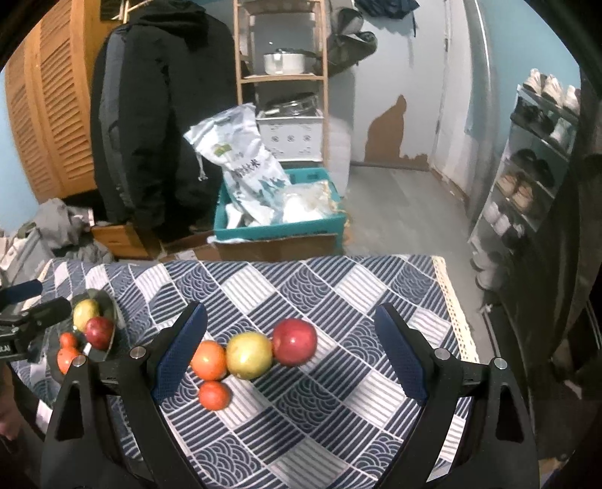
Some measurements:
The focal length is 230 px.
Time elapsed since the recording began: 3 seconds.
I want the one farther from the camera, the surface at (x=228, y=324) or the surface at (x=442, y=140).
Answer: surface at (x=442, y=140)
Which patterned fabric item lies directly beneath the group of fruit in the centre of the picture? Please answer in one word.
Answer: Tablecloth
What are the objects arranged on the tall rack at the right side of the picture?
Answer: They are pairs of shoes.
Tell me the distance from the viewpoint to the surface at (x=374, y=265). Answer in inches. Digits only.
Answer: 16.9
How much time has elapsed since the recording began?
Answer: The elapsed time is 3 seconds.
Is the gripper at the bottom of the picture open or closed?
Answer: It is open.
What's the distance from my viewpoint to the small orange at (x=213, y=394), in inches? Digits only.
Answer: 10.0
